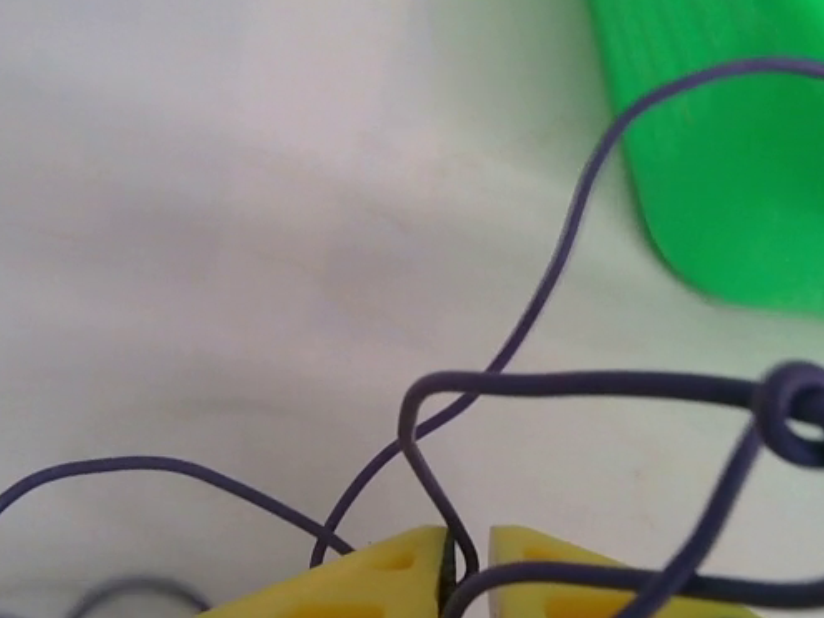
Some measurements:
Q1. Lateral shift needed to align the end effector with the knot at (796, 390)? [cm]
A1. Something like 2.4 centimetres right.

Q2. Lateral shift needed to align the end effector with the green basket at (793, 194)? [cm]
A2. Something like 7.8 centimetres right.

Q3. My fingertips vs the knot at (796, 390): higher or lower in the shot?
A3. The fingertips are lower in the shot.

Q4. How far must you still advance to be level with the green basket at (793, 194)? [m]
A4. That'd be 0.085 metres.

